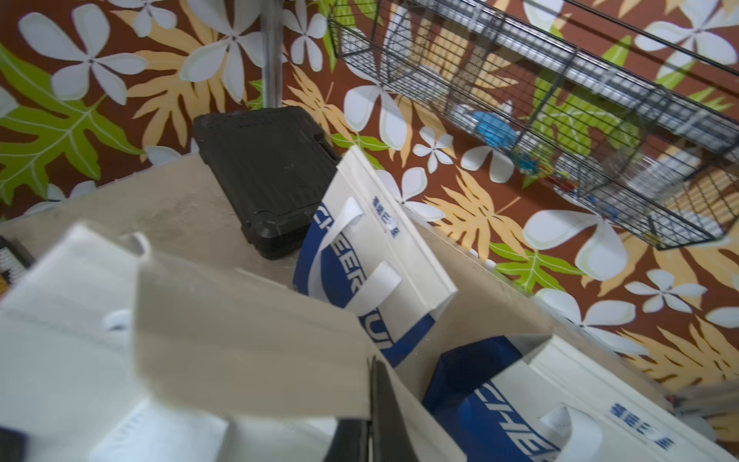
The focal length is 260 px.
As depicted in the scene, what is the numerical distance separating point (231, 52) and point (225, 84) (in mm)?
69

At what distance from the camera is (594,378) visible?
0.212 meters

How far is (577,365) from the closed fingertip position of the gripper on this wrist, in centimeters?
21.6

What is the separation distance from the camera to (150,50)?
1.576 feet

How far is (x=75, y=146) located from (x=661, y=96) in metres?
0.928

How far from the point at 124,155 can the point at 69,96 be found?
0.130 m

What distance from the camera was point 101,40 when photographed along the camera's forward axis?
0.421 meters

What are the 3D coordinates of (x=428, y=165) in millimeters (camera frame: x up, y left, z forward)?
(144, -144, 617)

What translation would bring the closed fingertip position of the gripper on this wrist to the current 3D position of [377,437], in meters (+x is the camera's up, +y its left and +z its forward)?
(0.004, -0.002, -0.032)

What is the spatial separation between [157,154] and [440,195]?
668 millimetres

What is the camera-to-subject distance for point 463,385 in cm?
35.0

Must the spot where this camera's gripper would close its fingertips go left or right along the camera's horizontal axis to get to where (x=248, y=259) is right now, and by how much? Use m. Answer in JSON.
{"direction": "left", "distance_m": 0.219}

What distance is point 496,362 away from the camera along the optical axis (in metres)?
0.302

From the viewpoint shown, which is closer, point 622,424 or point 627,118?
point 622,424

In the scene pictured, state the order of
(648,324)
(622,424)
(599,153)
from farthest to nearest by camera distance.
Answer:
(648,324), (599,153), (622,424)

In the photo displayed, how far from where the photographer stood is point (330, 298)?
34.0cm

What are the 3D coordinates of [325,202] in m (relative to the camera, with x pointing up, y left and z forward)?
(0.035, 0.056, 0.345)

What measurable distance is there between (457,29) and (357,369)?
542 mm

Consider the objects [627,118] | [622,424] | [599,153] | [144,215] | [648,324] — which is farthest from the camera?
[648,324]

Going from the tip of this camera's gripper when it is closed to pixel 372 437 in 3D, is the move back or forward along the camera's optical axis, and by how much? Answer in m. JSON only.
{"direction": "back", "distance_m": 0.028}

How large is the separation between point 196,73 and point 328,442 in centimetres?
70.0

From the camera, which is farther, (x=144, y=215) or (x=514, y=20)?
(x=144, y=215)

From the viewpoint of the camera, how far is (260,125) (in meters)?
0.605

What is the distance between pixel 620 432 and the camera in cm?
21.5

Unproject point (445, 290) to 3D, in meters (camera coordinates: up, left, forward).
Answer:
(-0.046, -0.064, 0.212)

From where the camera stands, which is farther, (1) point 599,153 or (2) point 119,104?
(2) point 119,104

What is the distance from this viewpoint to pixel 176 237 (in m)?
0.465
